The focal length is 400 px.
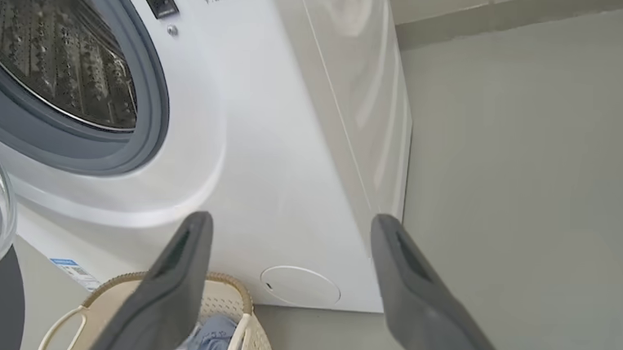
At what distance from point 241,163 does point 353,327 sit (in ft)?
0.963

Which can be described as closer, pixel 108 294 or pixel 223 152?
pixel 223 152

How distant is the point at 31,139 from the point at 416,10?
872 millimetres

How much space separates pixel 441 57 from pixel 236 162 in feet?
2.357

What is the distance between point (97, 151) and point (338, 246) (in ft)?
0.988

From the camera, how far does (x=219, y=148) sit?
0.382 metres

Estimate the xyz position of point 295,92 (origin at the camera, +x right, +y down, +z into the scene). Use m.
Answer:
(-0.012, -0.063, 0.310)

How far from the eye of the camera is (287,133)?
1.117 feet

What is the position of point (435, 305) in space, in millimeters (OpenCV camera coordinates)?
(23, 24, 78)

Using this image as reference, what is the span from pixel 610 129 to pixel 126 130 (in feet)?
2.344

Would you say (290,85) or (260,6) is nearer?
(260,6)

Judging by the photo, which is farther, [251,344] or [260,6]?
[251,344]

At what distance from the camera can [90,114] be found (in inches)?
20.74

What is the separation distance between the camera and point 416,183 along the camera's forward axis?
695 mm

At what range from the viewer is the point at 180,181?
0.449 meters

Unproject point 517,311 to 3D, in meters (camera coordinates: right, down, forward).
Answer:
(0.240, 0.160, 0.502)

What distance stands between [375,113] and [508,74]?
47.7cm

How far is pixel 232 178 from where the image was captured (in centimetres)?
40.0

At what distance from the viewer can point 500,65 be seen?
0.858m

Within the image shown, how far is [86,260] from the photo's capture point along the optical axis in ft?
2.083

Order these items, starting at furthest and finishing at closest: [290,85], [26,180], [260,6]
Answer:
[26,180] > [290,85] > [260,6]

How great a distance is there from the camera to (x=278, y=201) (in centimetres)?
40.8

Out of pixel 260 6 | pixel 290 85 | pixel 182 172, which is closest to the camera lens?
pixel 260 6
